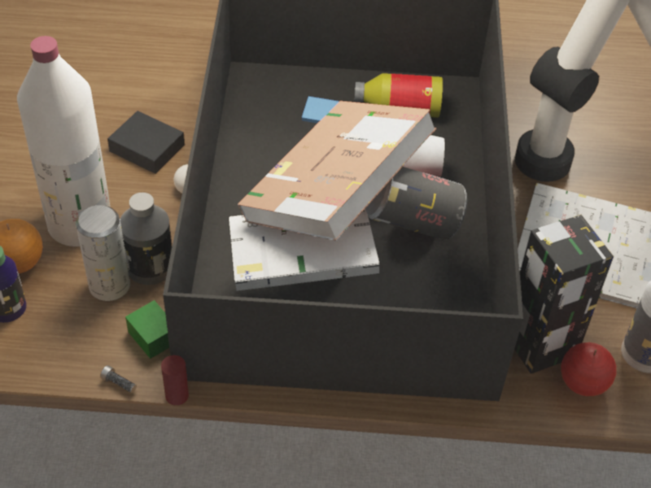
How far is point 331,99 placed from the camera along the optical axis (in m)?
1.69

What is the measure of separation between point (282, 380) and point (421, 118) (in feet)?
1.19

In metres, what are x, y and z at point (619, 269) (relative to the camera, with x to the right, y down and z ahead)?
(0.394, 0.034, 1.476)

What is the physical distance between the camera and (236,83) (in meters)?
1.70

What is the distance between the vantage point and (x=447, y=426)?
132.5 centimetres

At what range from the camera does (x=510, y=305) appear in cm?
128.3

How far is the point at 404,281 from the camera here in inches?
57.55

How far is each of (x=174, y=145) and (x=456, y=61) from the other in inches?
18.16

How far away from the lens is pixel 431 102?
5.336 ft

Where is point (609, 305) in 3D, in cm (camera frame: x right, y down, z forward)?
(37.5, 8.1, 145.1)

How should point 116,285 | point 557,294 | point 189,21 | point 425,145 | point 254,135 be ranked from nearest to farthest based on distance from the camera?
point 557,294, point 116,285, point 425,145, point 254,135, point 189,21

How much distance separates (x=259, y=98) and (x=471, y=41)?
33.4cm

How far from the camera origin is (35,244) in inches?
55.95

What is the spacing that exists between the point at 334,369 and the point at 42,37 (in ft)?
1.70

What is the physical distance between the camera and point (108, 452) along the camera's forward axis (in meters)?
2.07

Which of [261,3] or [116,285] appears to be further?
[261,3]

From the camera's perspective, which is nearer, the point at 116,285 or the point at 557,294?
the point at 557,294
